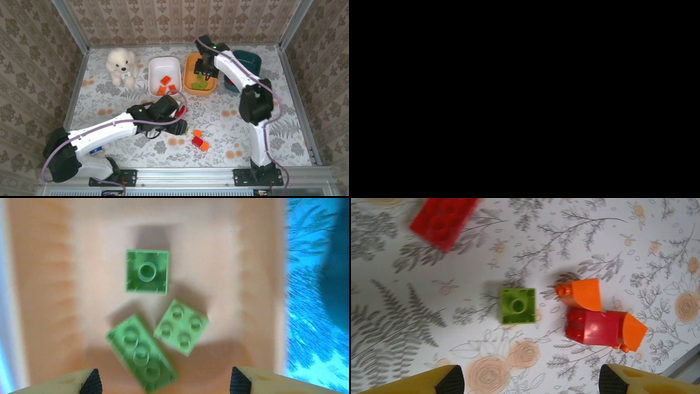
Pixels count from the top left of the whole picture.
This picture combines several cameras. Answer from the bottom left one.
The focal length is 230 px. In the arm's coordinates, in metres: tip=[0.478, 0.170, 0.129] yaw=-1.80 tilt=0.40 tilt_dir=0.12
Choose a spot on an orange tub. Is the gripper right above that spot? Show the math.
Orange tub: pixel (38, 267)
Where the gripper would land: (180, 330)
Offset right in the image ≈ -0.104 m
Offset up in the image ≈ 0.050 m
Image right, in the arm's axes = (cos(yaw), sin(yaw)) = (cos(-1.80), sin(-1.80)) = (-0.227, -0.974)
Image up, in the arm's axes = (-sin(yaw), cos(yaw)) = (0.974, -0.227)
Move = offset right × image right + offset up × image up = -0.104 × (-0.227, -0.974) + 0.050 × (0.974, -0.227) = (0.072, 0.090) m
New position = tip + move = (0.478, 0.170) + (0.072, 0.090) = (0.550, 0.260) m
Length of the move = √(0.072² + 0.090²) = 0.115 m
Lined up (within 0.02 m)? 0.115 ≥ 0.02, so no
